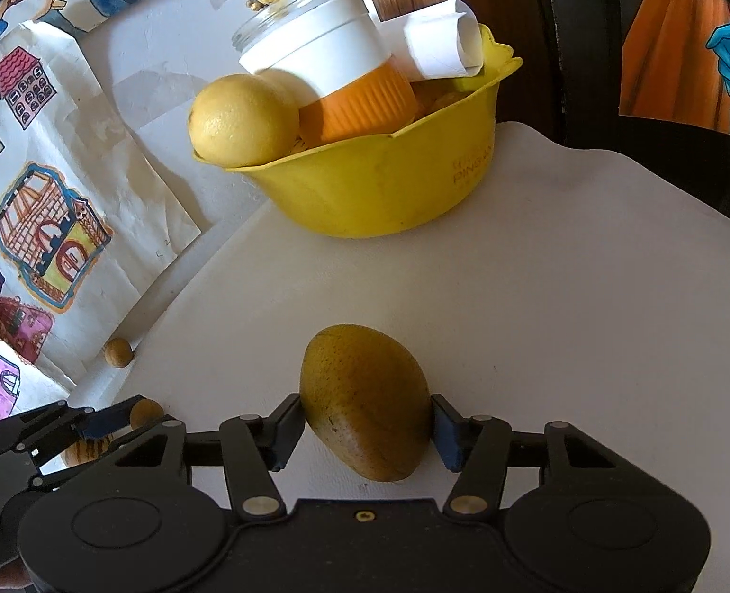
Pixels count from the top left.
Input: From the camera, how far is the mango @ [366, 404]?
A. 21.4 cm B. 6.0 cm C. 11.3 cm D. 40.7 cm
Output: C
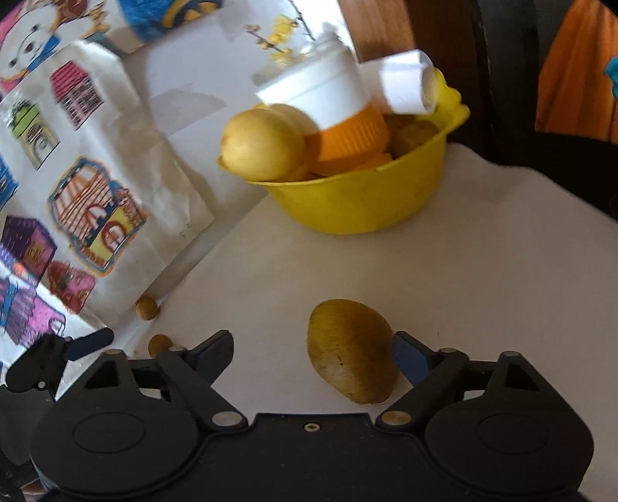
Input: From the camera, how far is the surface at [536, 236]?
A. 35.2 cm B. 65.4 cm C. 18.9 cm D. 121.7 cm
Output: C
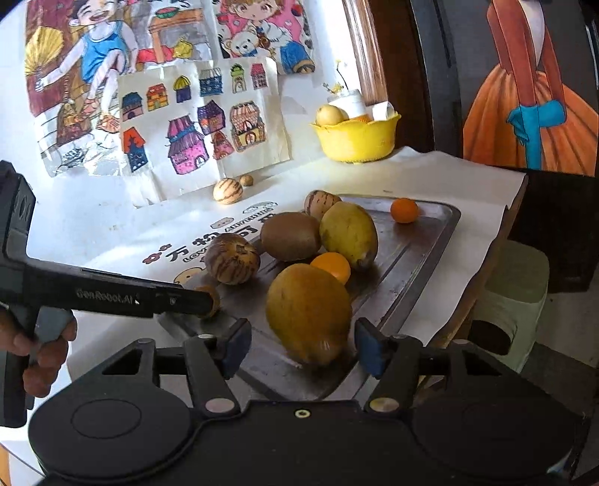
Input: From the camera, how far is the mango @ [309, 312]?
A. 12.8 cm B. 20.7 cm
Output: A
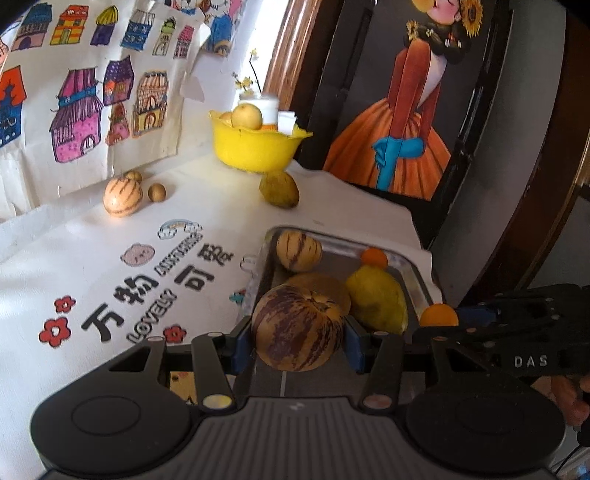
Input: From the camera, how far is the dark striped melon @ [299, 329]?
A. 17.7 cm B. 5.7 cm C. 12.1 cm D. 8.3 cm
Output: C
